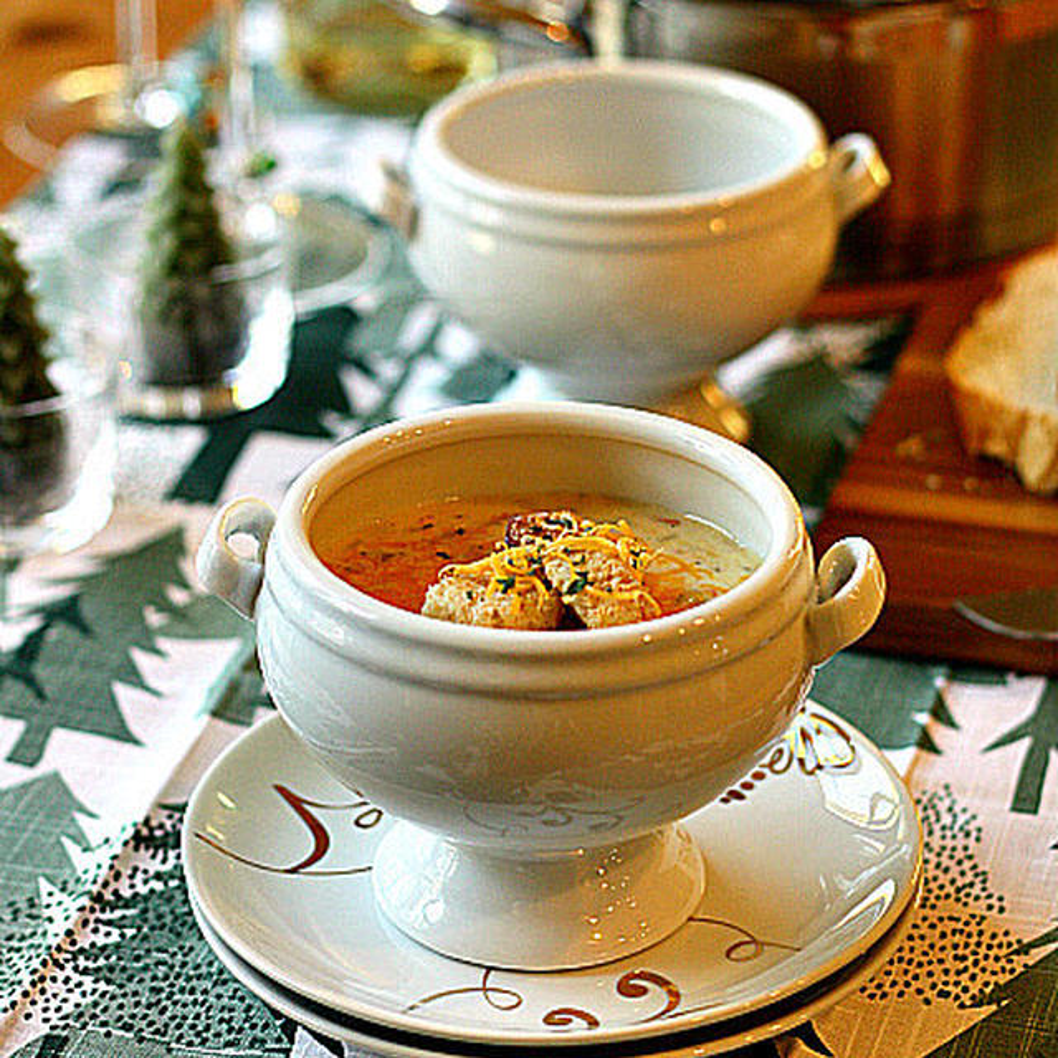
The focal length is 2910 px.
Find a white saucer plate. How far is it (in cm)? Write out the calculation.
Location: (714, 967)
Edges: (199, 903), (913, 888)
Size in the image = sqrt((913 - 199)^2 + (903 - 888)^2) = 714 px
True size ≈ 16.6 cm
Distance = focal length * true size / size in the image = 2910 * 16.6 / 714 = 67.7 cm
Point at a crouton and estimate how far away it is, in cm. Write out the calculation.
Location: (589, 566)
Edges: (518, 514), (657, 615)
Size in the image = sqrt((657 - 518)^2 + (615 - 514)^2) = 172 px
True size ≈ 3.8 cm
Distance = focal length * true size / size in the image = 2910 * 3.8 / 172 = 64.3 cm
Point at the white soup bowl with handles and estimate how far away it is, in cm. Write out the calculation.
Location: (541, 710)
Edges: (263, 665), (804, 695)
Size in the image = sqrt((804 - 263)^2 + (695 - 665)^2) = 542 px
True size ≈ 12.1 cm
Distance = focal length * true size / size in the image = 2910 * 12.1 / 542 = 65.0 cm
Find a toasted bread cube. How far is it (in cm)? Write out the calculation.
Location: (491, 605)
Edges: (427, 595), (561, 614)
Size in the image = sqrt((561 - 427)^2 + (614 - 595)^2) = 135 px
True size ≈ 3.0 cm
Distance = focal length * true size / size in the image = 2910 * 3.0 / 135 = 64.7 cm
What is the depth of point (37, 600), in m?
0.86
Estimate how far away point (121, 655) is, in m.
0.84
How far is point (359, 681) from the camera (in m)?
0.63
